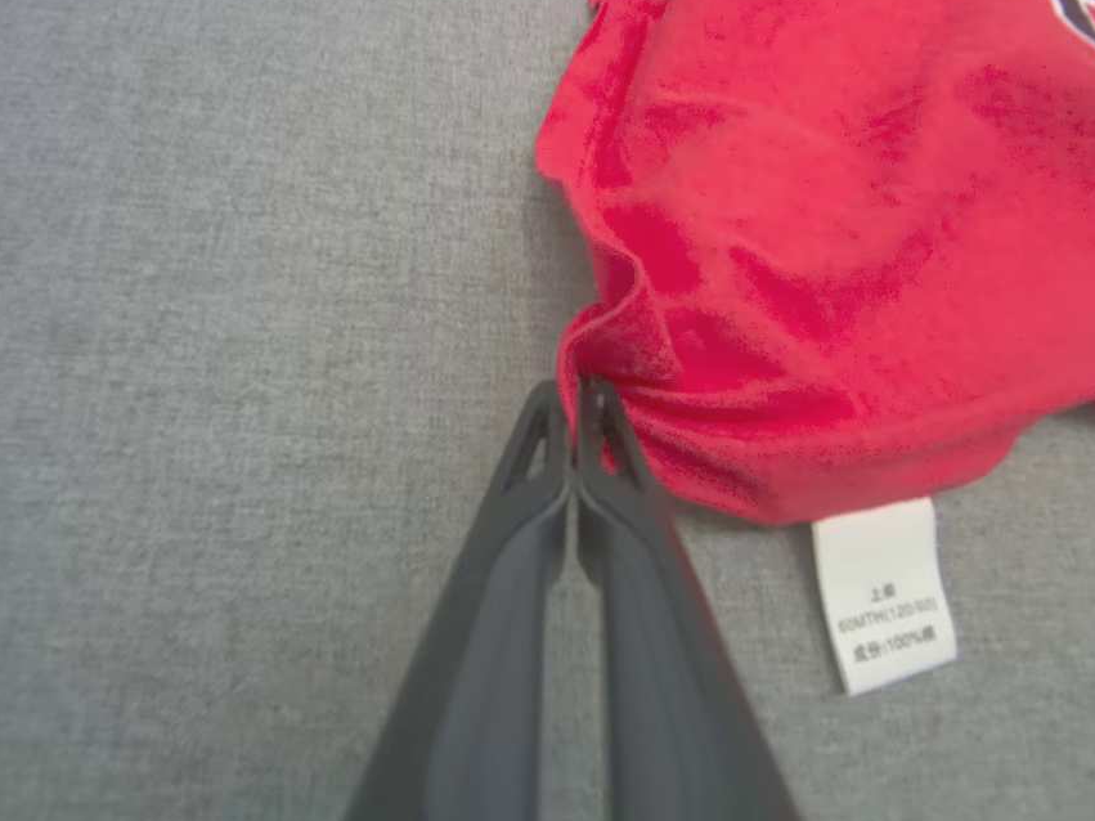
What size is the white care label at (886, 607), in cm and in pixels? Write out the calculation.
Actual size ≈ 3.1 cm
Edges: (869, 511), (900, 681)
Size in pixels = √((900 − 869)² + (681 − 511)²) = 173 px
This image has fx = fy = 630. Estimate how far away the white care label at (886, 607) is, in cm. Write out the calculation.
Distance = focal length × actual size ÷ size in pixels = 630 × 3.1 ÷ 173 = 11.3 cm
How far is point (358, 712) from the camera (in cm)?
10.0
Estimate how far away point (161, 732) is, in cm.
9.5
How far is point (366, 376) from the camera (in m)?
0.122
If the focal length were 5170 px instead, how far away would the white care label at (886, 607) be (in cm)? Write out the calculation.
Distance = focal length × actual size ÷ size in pixels = 5170 × 3.1 ÷ 173 = 92.6 cm
